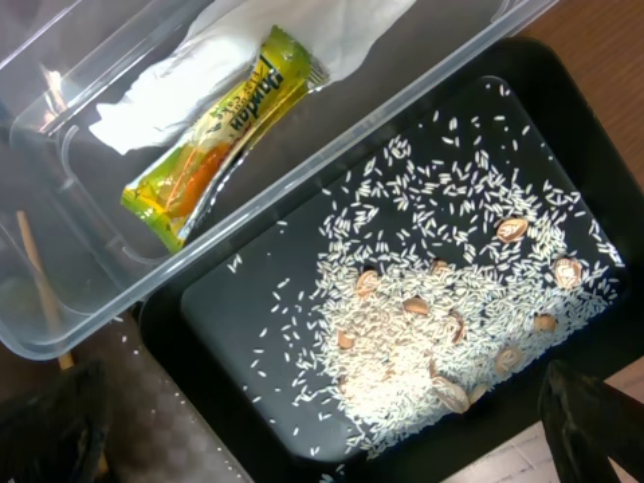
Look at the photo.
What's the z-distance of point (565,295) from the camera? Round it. Around 11 inches
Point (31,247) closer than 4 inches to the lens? Nope
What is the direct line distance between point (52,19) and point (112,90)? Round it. Around 2 inches
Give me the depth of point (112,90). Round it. Around 10 inches
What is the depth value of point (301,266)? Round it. Around 11 inches
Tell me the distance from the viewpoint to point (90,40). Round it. Around 9 inches
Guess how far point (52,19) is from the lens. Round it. Around 8 inches
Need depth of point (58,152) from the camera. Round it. Around 11 inches
